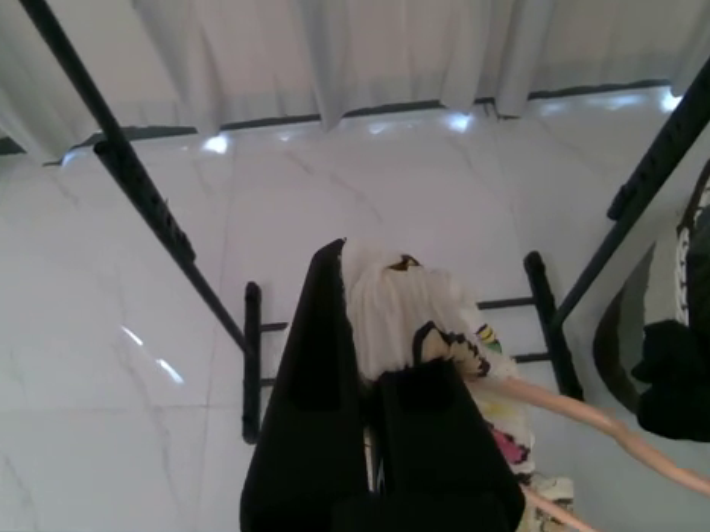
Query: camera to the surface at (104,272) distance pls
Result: 134.5 centimeters.
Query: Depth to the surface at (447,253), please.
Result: 132.5 centimeters.
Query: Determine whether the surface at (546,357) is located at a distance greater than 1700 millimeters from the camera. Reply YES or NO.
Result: NO.
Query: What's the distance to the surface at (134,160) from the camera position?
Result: 60.8 centimeters.
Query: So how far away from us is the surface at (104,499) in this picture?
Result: 103.6 centimeters.
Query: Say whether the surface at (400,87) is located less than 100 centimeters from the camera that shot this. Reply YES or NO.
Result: NO.
